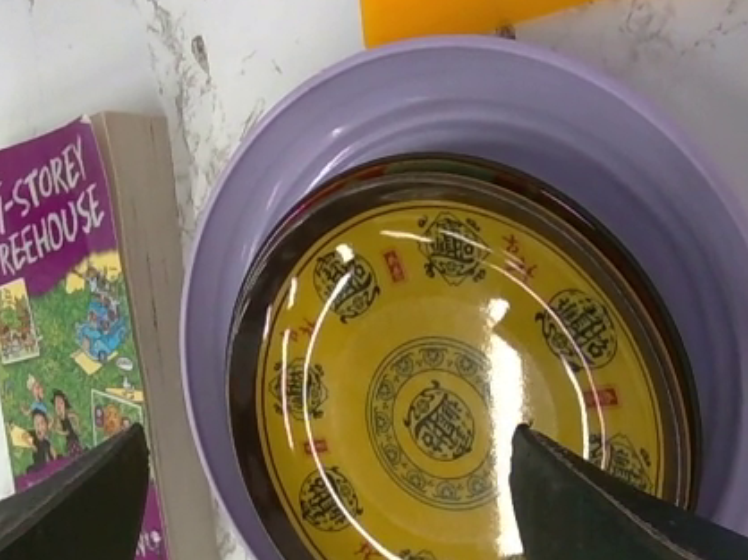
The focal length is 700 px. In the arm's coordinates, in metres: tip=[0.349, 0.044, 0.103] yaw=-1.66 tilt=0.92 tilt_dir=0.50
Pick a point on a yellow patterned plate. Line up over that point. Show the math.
Yellow patterned plate: pixel (457, 405)
Where the gripper would land: (475, 390)
Gap right in the image ≈ -0.007 m
Gap up in the image ≈ -0.005 m
Image right, in the arm's axes = (cos(yaw), sin(yaw)) = (cos(-1.66), sin(-1.66)) = (-0.089, -0.996)
Image up, in the arm's axes = (-sin(yaw), cos(yaw)) = (0.996, -0.089)
Move = gap right × image right + gap up × image up = -0.007 × (-0.089, -0.996) + (-0.005) × (0.996, -0.089) = (-0.004, 0.007) m
Target = tip + move = (0.349, 0.044) + (-0.004, 0.007) = (0.345, 0.051) m
Distance to move = √((-0.004)² + 0.007²) = 0.008 m
Lined up before moving (within 0.02 m)? 0.008 < 0.02, so yes
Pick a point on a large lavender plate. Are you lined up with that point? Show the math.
Large lavender plate: pixel (734, 331)
Where the gripper would land: (475, 390)
Gap right in the image ≈ 0.066 m
Gap up in the image ≈ 0.022 m
Image right, in the arm's axes = (cos(yaw), sin(yaw)) = (cos(-1.66), sin(-1.66)) = (-0.089, -0.996)
Image up, in the arm's axes = (-sin(yaw), cos(yaw)) = (0.996, -0.089)
Move = gap right × image right + gap up × image up = 0.066 × (-0.089, -0.996) + 0.022 × (0.996, -0.089) = (0.016, -0.068) m
Target = tip + move = (0.349, 0.044) + (0.016, -0.068) = (0.365, -0.024) m
Distance to move = √(0.016² + (-0.068)²) = 0.070 m
Lined up (within 0.02 m)? 0.070 ≥ 0.02, so no
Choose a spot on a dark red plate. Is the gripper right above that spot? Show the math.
Dark red plate: pixel (237, 369)
Where the gripper would land: (475, 390)
Gap right in the image ≈ -0.089 m
Gap up in the image ≈ -0.001 m
Image right, in the arm's axes = (cos(yaw), sin(yaw)) = (cos(-1.66), sin(-1.66)) = (-0.089, -0.996)
Image up, in the arm's axes = (-sin(yaw), cos(yaw)) = (0.996, -0.089)
Move = gap right × image right + gap up × image up = -0.089 × (-0.089, -0.996) + (-0.001) × (0.996, -0.089) = (0.007, 0.089) m
Target = tip + move = (0.349, 0.044) + (0.007, 0.089) = (0.356, 0.133) m
Distance to move = √(0.007² + 0.089²) = 0.089 m
Lined up (within 0.02 m)? 0.089 ≥ 0.02, so no
